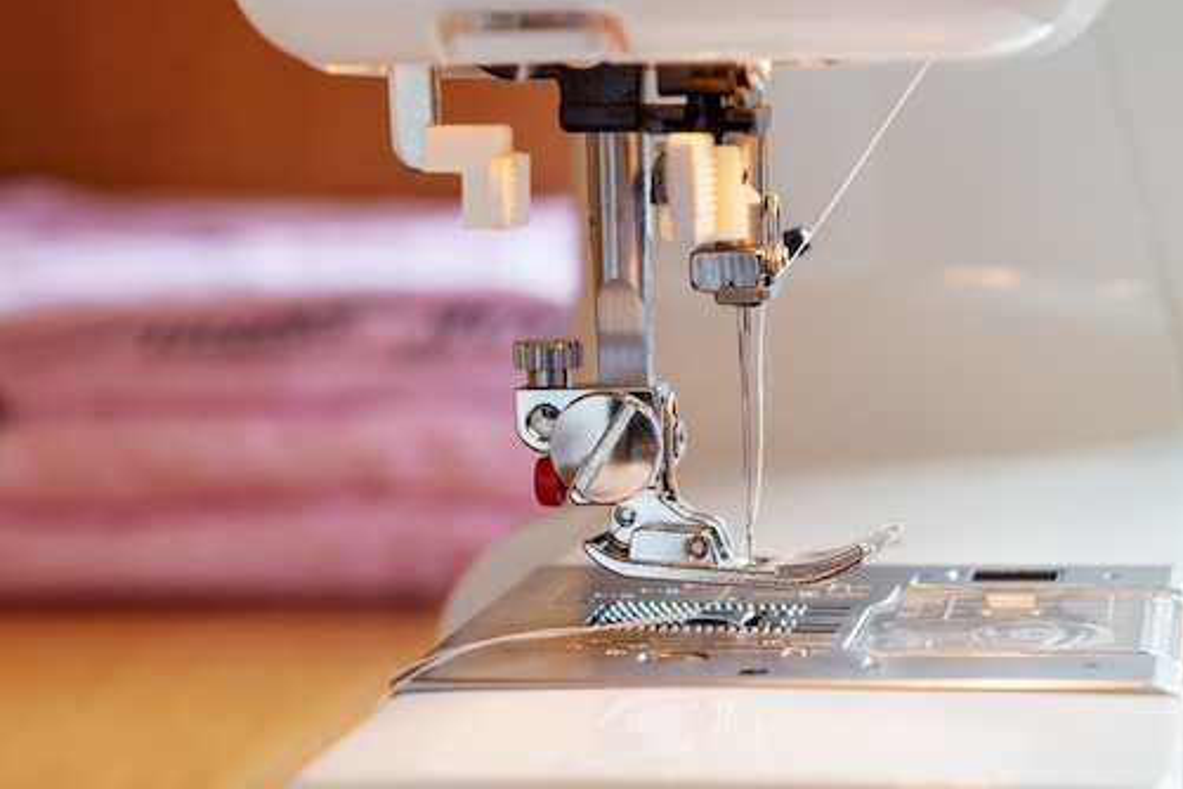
> Tell me the distance from the viewpoint to the presser foot seen at (744, 565).
Roughly 399 millimeters.
> Along the viewing direction, how far away is the silver metal part seen at (829, 636)?
Roughly 395 millimeters.
> how far away is the metal presser foot seen at (643, 483) from the camera in this shot
Roughly 394 millimeters.
> Determine whether the point at (1096, 57) or the point at (726, 641) is closer to the camera.
The point at (726, 641).
> I need to know: is the point at (726, 253) over 200 millimeters from the camera? Return a boolean.
True
